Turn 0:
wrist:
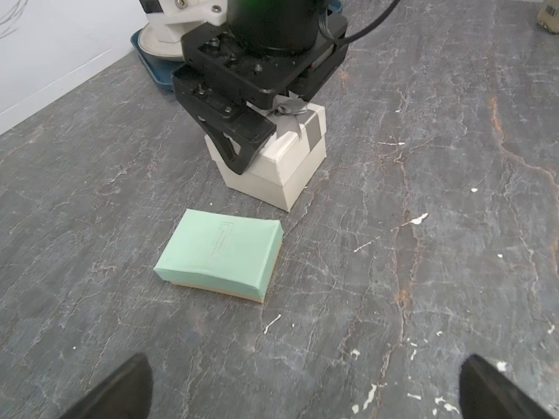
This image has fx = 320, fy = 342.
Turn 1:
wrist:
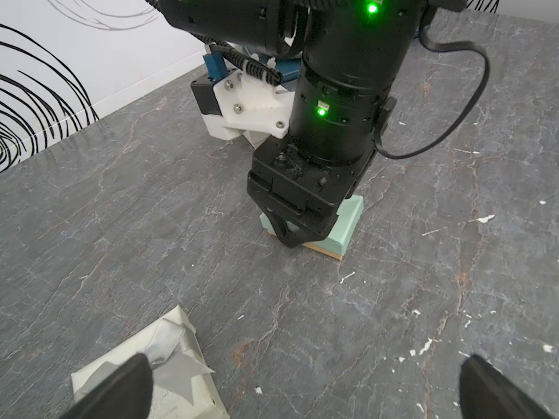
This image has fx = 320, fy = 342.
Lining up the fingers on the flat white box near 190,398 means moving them 68mm left and 101mm down.
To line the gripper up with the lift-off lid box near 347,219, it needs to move 34mm right.
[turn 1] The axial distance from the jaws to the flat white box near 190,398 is 50mm.
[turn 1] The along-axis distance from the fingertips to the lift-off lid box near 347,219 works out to 166mm.
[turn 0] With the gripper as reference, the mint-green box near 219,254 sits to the left.
